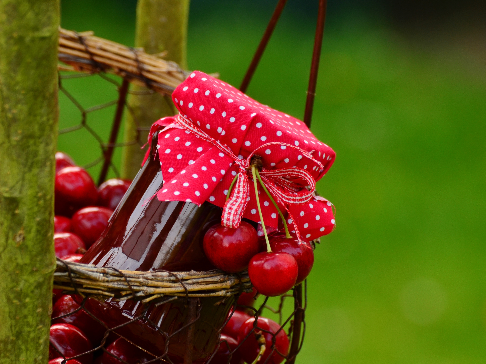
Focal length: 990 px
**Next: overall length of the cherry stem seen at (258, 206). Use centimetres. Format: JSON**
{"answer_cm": 4.1}

